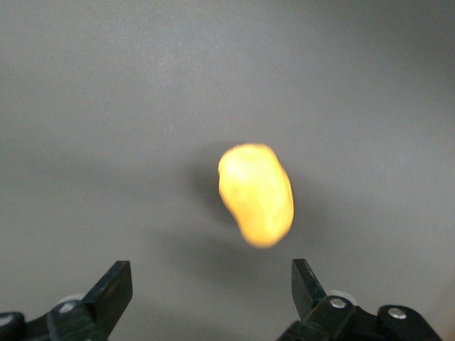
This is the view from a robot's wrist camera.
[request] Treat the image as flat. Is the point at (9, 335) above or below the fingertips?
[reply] Below
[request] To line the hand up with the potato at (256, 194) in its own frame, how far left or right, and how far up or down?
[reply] Right 3.1 cm, up 4.1 cm
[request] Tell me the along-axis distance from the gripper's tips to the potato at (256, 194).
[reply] 6.0 cm
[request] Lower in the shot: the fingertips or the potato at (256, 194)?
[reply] The fingertips
